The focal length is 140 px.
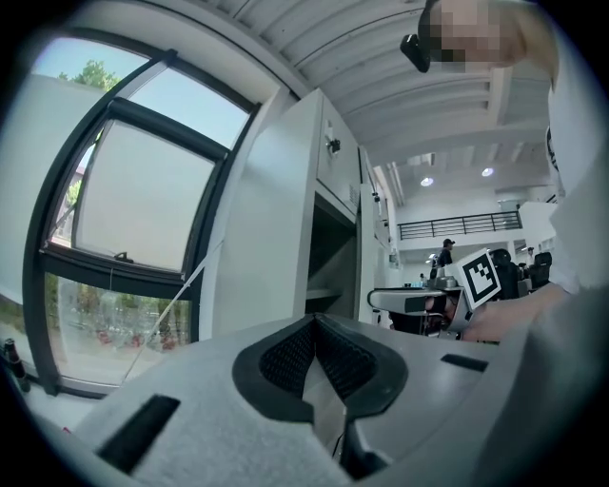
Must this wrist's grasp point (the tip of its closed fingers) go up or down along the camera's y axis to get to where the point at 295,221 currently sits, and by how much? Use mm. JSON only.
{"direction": "up", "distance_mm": 94}

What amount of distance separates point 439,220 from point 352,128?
5108 mm

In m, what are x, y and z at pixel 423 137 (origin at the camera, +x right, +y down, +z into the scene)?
(1.296, -1.191, 1.129)

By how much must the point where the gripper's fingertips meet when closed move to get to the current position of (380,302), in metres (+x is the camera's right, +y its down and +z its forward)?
(0.095, 0.032, 0.075)

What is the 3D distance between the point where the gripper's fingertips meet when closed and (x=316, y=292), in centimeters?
26.6

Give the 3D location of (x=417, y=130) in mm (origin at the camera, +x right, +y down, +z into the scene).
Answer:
(1256, -1302, 1161)

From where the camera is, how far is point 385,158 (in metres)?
1.515

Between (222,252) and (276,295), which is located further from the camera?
(222,252)

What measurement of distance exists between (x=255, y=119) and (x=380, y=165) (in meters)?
1.553

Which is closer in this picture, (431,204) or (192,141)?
(192,141)

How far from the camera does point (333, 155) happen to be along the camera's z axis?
0.370 m

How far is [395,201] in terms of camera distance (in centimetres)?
537.6

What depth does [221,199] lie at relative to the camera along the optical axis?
0.729 m

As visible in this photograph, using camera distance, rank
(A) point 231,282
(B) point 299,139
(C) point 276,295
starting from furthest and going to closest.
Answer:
1. (A) point 231,282
2. (B) point 299,139
3. (C) point 276,295

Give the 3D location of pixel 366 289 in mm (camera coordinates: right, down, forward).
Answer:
(86, 68, 198)

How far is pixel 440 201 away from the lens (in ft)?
13.821

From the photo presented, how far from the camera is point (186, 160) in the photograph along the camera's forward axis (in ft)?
2.143

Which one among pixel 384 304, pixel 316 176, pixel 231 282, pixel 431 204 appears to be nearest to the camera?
pixel 384 304

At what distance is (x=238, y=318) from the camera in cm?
32.0

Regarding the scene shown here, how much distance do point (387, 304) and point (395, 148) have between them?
192.3 centimetres

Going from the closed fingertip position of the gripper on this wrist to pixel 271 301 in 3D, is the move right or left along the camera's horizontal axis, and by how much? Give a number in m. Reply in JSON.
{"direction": "left", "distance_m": 0.076}

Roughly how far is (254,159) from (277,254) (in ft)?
1.584

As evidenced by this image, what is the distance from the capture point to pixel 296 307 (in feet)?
0.723

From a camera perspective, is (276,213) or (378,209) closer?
(276,213)

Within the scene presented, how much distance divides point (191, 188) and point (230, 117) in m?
0.685

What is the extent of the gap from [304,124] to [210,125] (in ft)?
3.006

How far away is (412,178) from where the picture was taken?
4.490m
